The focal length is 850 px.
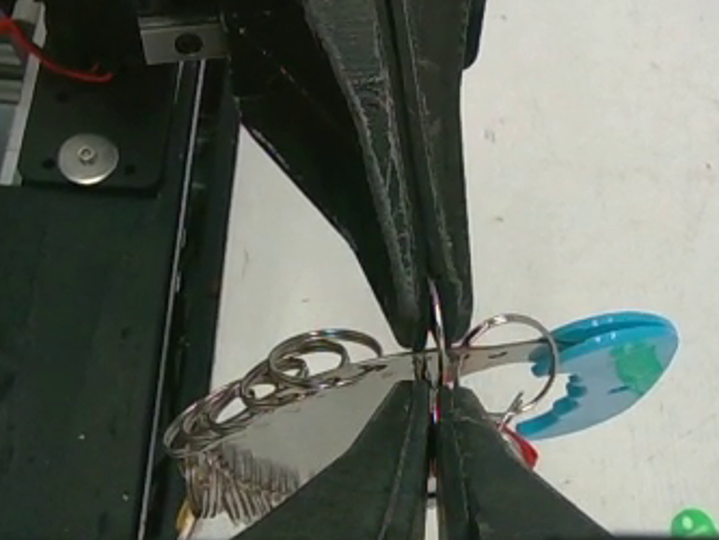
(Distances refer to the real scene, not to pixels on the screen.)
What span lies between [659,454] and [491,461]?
1.123 feet

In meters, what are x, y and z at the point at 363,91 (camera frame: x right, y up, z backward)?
(0.001, 0.030, -0.147)

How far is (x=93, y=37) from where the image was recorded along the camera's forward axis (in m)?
0.452

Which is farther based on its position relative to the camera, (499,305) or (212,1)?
(499,305)

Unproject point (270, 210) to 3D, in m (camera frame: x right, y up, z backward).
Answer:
(-0.045, 0.031, -0.456)

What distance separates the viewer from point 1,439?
39.8cm

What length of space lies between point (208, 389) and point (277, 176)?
0.397 feet

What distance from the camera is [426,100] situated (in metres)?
0.150

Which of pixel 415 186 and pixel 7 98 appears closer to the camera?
pixel 415 186

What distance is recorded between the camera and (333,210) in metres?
0.175

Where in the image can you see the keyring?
(270, 379)

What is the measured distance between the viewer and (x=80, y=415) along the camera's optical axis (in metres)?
0.405

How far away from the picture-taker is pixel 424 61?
150mm

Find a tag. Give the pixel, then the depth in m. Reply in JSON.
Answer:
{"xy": [609, 372], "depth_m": 0.188}

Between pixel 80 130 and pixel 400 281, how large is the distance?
13.77 inches

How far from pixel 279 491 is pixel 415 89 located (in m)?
0.085

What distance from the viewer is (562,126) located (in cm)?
48.7

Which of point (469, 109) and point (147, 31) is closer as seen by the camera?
point (147, 31)

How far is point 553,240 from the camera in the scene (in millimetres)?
456
